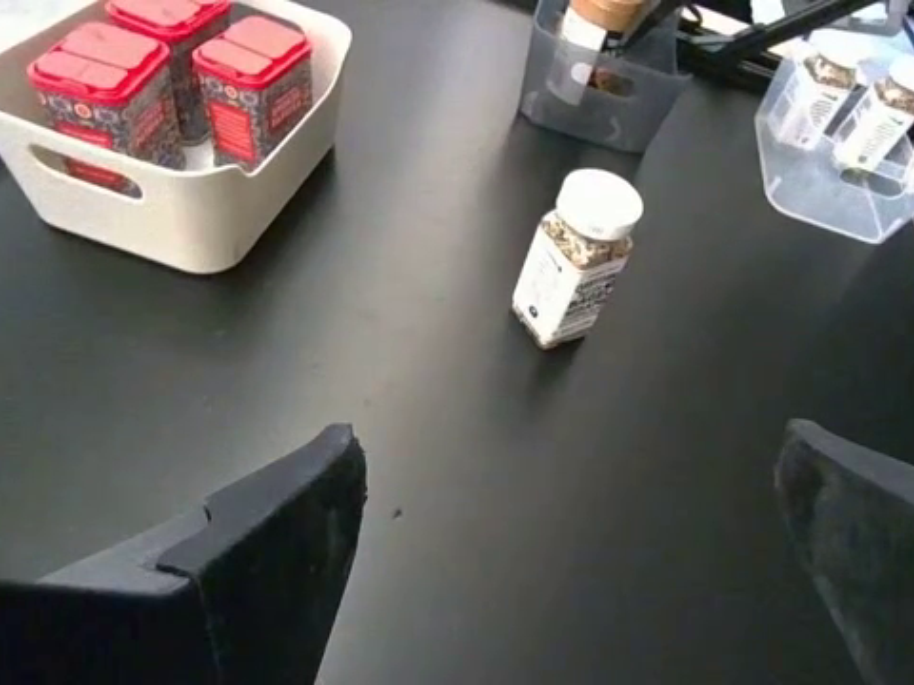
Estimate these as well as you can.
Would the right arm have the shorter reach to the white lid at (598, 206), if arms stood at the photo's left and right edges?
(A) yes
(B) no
(A) yes

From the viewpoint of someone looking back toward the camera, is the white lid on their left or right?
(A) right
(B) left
(B) left

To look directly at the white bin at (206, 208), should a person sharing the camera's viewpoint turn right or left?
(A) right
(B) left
(B) left

